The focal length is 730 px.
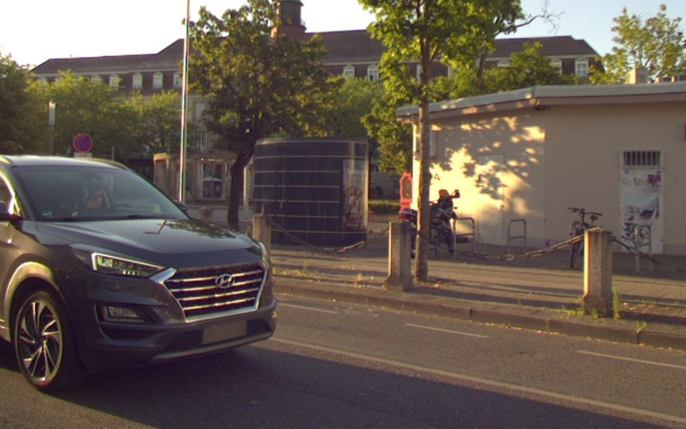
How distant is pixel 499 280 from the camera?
40.0 feet

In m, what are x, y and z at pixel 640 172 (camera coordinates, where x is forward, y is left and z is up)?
(18.09, -7.12, 1.00)

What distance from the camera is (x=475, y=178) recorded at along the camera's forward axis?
68.2 feet

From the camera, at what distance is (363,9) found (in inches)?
426

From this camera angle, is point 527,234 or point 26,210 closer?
point 26,210

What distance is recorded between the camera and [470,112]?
66.9 ft

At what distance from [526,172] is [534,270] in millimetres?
5984

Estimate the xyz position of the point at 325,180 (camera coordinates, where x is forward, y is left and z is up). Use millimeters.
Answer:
(17978, 450, 833)

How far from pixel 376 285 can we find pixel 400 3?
4.25 meters

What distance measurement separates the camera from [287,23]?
907 inches

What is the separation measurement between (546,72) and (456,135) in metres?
9.64

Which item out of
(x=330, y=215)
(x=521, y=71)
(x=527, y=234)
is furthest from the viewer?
(x=521, y=71)

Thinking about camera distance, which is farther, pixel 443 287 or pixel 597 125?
pixel 597 125

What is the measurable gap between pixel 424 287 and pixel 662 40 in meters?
27.3

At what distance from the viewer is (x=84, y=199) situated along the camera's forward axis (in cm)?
641

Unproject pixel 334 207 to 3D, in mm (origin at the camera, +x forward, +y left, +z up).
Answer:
(18013, 232, 183)

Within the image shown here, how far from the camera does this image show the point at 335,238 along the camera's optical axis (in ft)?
59.1

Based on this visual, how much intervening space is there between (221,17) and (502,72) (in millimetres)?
12871

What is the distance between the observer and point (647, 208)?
18082 mm

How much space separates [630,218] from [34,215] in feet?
52.2

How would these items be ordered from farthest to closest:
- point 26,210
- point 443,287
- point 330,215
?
1. point 330,215
2. point 443,287
3. point 26,210

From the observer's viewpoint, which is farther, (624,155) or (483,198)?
(483,198)

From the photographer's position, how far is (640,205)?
18111 millimetres
